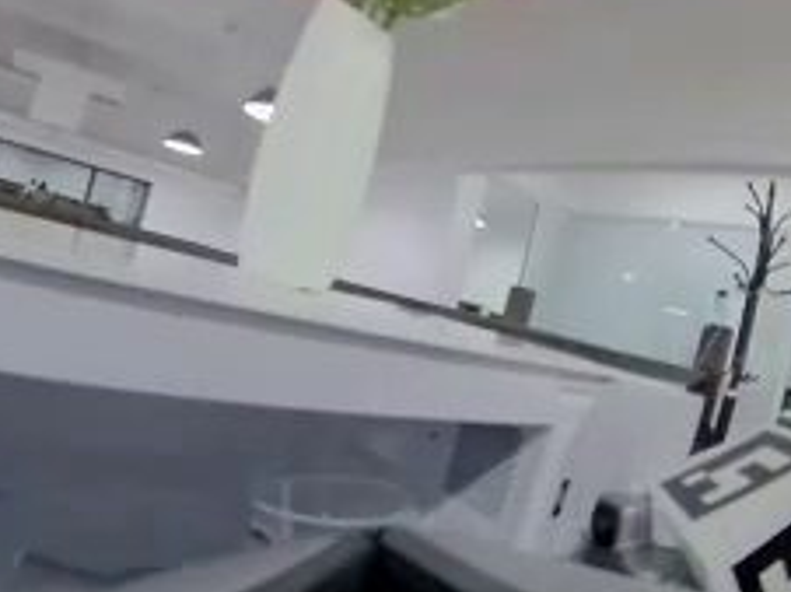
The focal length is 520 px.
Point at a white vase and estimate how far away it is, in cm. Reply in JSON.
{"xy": [330, 103], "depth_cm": 30.8}
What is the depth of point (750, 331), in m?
1.632
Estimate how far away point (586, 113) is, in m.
3.293
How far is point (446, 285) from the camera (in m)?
4.397
